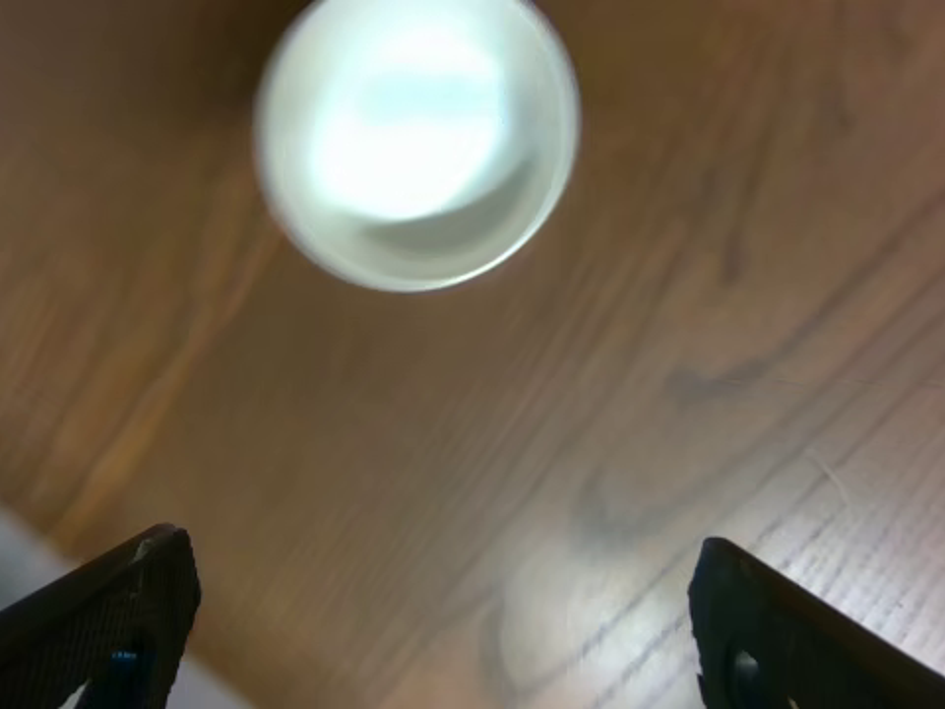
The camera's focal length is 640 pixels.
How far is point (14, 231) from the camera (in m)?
0.318
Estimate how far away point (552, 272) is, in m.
0.284
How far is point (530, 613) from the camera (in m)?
0.302
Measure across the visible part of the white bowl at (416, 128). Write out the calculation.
True span ≈ 12.7 cm
Edge pixels: (256, 145), (575, 145)
Apparent span = 575 − 256 = 319 px
